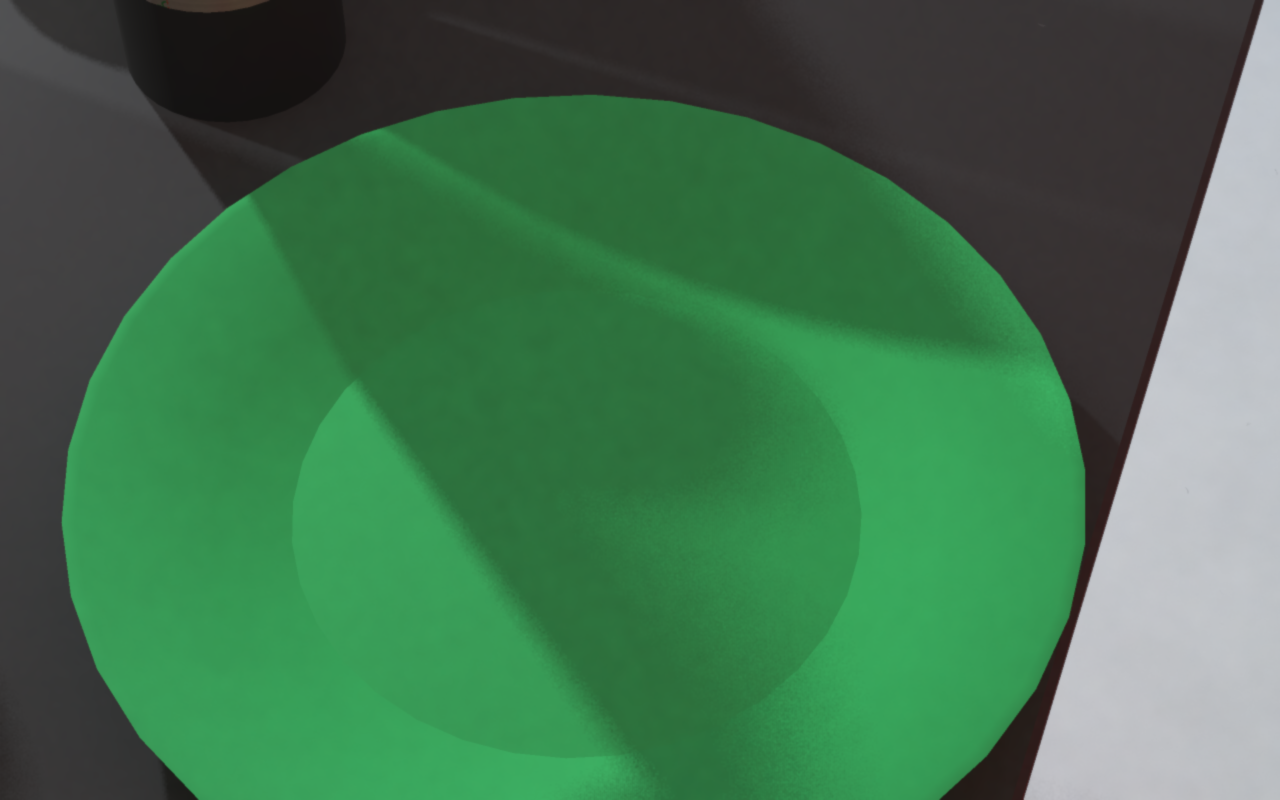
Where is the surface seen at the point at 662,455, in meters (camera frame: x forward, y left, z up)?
(0.591, -0.005, -0.013)

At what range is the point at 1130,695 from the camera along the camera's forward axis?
125.7cm

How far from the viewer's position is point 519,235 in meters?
0.63

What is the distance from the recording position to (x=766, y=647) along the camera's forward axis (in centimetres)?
55.9

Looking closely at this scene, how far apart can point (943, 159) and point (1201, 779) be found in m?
0.66

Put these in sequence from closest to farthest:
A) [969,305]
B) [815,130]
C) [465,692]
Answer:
[465,692] → [969,305] → [815,130]

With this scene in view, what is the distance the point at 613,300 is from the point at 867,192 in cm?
6.9

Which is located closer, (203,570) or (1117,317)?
(203,570)

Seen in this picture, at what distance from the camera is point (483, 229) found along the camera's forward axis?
626 mm

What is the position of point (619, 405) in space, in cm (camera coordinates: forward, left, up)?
(60.0, 0.5, -0.1)

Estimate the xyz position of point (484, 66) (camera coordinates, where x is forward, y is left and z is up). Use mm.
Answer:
(675, 42, 90)

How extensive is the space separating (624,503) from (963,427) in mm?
82

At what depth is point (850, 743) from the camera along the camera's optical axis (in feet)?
1.75

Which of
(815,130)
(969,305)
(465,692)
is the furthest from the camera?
(815,130)

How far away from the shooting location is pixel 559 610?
22.21 inches

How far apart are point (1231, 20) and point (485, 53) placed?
20.6cm

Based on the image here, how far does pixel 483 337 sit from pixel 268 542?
0.08 m

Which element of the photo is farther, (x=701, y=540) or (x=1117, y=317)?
(x=1117, y=317)

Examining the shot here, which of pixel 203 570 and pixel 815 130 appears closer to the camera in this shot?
pixel 203 570

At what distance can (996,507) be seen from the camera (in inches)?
22.36

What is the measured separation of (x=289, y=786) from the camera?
52.1cm

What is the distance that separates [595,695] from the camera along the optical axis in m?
0.55

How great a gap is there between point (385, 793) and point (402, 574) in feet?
0.20
